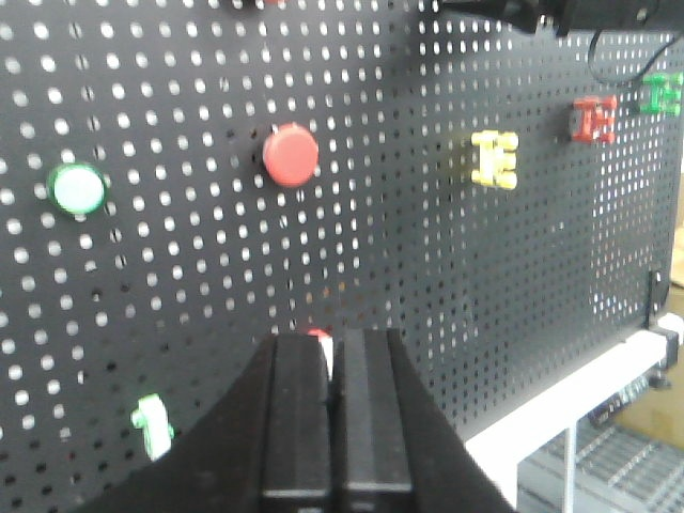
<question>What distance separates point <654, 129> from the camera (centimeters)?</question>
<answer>65.6</answer>
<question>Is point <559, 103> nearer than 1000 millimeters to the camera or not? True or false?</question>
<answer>true</answer>
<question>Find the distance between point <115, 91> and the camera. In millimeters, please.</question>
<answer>290</answer>
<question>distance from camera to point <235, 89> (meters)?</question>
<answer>0.328</answer>
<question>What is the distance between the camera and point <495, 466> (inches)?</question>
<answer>21.2</answer>
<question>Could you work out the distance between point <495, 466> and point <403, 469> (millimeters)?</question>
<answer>531</answer>
